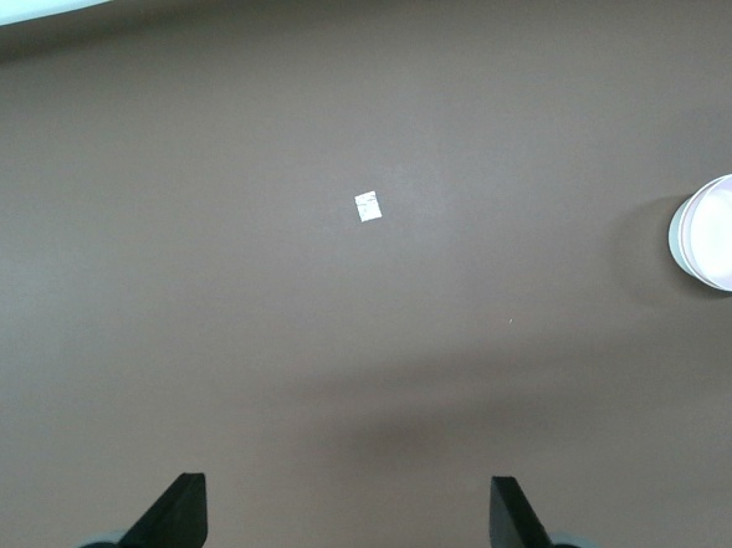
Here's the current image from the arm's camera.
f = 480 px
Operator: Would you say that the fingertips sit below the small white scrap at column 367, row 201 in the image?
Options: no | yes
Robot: yes
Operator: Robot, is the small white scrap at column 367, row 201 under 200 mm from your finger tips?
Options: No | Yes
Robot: No
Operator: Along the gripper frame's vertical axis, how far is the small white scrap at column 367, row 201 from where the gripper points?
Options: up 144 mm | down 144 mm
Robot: up 144 mm
